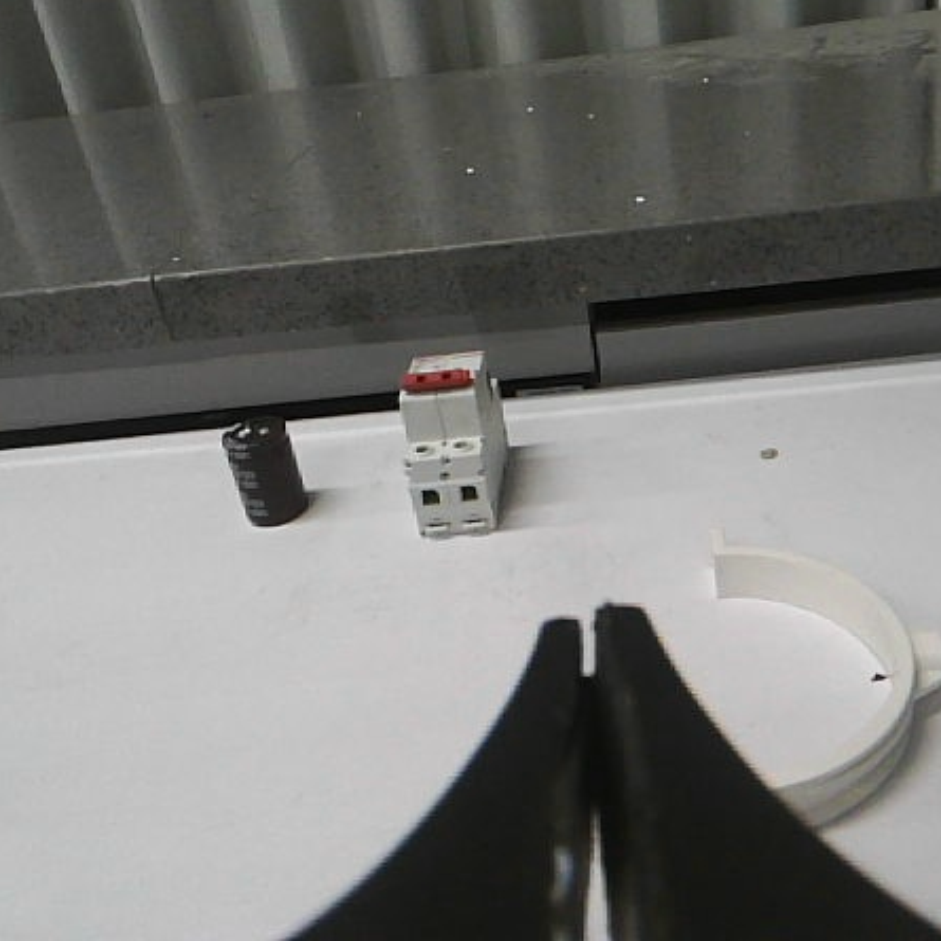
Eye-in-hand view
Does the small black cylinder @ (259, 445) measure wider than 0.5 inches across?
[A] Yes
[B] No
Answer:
[A] Yes
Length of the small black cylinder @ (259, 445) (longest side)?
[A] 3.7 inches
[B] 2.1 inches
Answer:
[B] 2.1 inches
